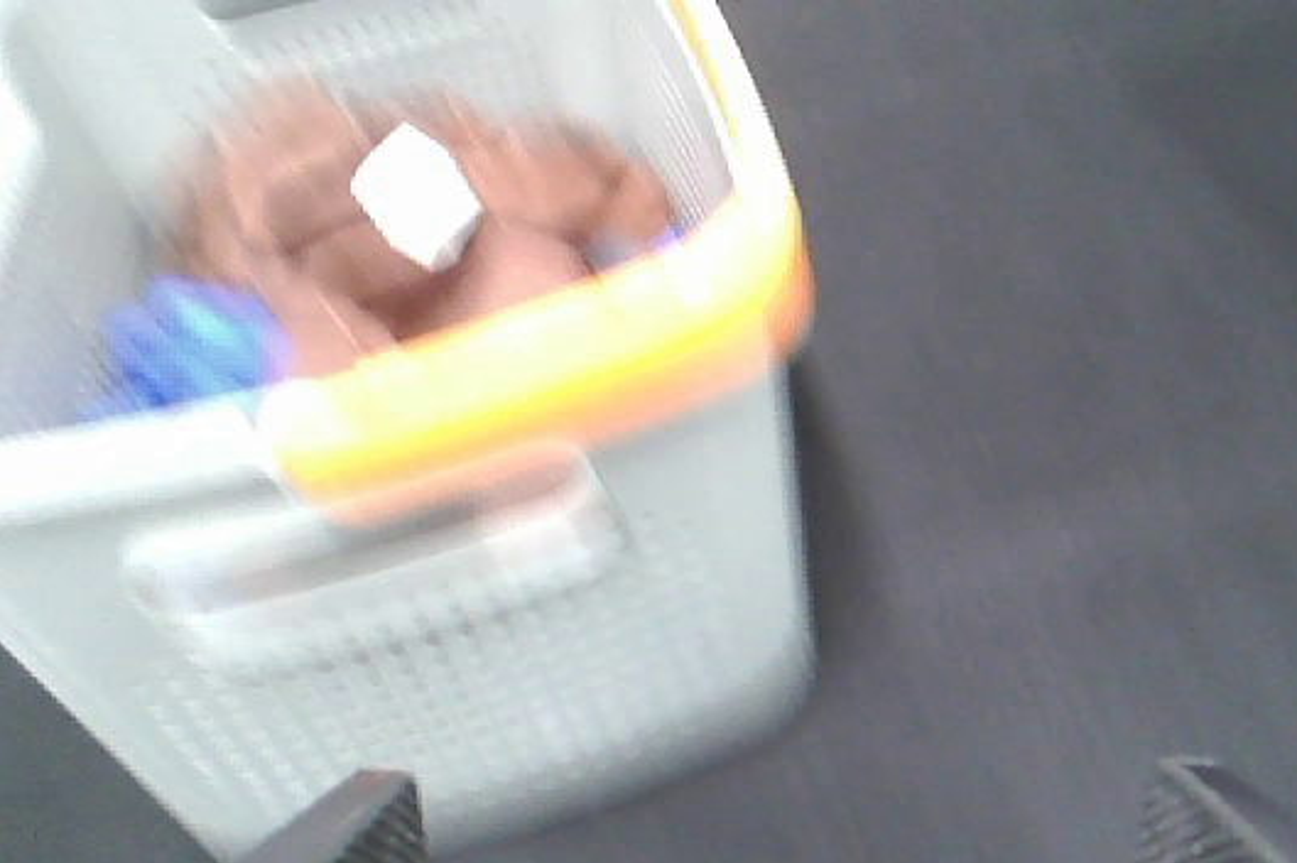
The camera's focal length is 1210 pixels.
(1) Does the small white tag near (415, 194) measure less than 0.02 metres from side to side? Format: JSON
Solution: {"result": false}
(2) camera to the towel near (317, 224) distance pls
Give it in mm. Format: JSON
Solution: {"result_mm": 472}
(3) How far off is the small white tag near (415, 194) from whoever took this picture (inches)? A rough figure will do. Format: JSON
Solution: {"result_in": 18}
